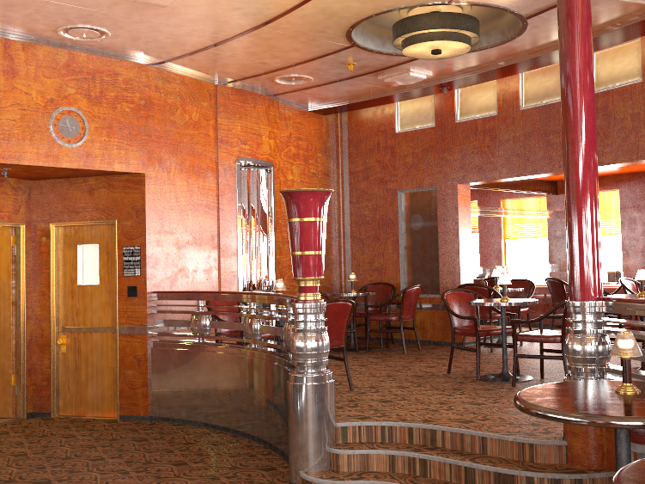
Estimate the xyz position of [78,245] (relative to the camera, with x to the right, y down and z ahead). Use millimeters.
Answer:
(-2528, 33, 8033)

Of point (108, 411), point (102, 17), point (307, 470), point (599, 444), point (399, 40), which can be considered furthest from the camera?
point (108, 411)

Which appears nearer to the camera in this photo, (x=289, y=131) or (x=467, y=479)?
(x=467, y=479)

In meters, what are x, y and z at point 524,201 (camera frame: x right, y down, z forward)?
(2.93, -0.59, 10.93)

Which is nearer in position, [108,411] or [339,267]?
[108,411]

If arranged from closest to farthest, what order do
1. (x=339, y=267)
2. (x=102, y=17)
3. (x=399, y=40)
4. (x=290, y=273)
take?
1. (x=102, y=17)
2. (x=399, y=40)
3. (x=290, y=273)
4. (x=339, y=267)

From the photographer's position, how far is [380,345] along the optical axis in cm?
962

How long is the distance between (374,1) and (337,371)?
3686 millimetres

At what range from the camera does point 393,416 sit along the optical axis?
551 centimetres

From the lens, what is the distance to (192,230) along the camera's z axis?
8258mm

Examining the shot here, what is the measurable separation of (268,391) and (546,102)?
4676 millimetres

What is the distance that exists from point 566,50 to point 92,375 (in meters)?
5.70

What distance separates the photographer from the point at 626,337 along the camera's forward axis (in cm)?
311

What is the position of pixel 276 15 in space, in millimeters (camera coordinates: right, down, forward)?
(-390, -1908, 6406)

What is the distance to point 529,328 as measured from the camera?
9930mm

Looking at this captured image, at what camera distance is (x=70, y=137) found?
7158 mm

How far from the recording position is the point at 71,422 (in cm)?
771

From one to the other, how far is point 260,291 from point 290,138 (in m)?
3.36

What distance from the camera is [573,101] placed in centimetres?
458

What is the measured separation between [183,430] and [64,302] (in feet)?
6.56

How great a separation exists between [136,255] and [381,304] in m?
2.99

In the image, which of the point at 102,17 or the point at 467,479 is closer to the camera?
the point at 467,479

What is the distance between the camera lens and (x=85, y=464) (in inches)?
239
